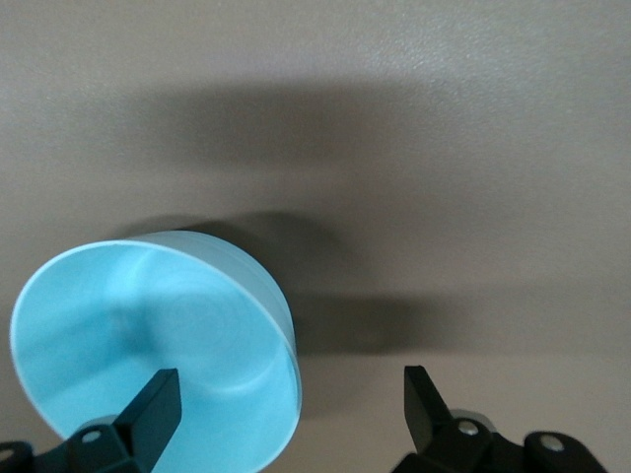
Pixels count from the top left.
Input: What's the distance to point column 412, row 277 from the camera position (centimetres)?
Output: 17.3 cm
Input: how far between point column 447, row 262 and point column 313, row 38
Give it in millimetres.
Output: 107 mm
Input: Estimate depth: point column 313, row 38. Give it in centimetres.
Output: 14.4 cm
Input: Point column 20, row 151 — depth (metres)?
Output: 0.173 m
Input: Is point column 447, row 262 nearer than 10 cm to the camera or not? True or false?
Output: false
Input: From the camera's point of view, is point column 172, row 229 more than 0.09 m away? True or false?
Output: true
